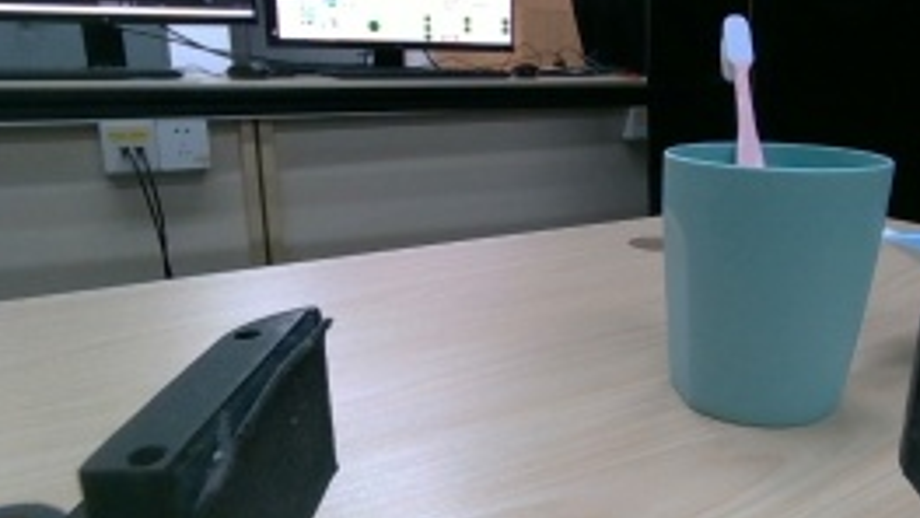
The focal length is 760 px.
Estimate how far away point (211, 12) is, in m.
1.62
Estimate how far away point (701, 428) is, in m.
0.29
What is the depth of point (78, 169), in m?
1.26
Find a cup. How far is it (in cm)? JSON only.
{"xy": [767, 281], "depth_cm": 27.2}
